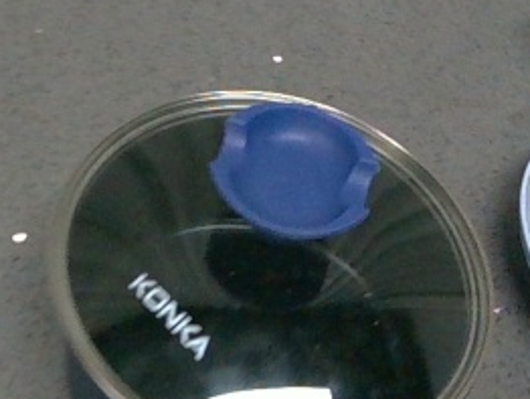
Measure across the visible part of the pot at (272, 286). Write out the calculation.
Physical size: about 15.7 cm
Edge pixels: (51, 280), (480, 356)
Size in pixels = sqrt((480 - 51)^2 + (356 - 280)^2) = 436 px
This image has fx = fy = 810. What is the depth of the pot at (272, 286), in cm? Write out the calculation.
Distance from the camera = focal length * physical size / size in pixels = 810 * 15.7 / 436 = 29.2 cm
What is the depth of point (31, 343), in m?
0.362
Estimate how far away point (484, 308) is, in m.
0.307
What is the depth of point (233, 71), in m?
0.527
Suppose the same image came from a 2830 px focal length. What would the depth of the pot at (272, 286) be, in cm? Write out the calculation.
Distance from the camera = focal length * physical size / size in pixels = 2830 * 15.7 / 436 = 101.9 cm
